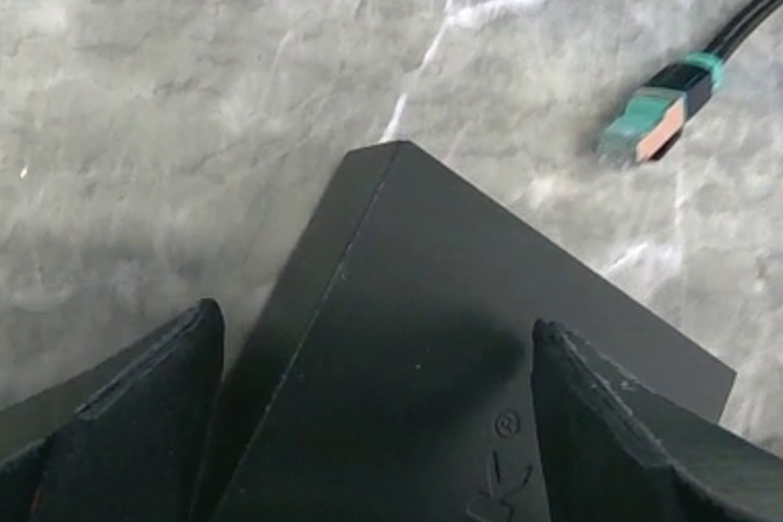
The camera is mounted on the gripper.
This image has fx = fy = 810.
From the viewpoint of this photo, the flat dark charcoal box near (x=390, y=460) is 5.6 inches away.
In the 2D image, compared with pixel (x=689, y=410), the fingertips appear higher.
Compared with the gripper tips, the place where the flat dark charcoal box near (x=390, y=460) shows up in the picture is lower.
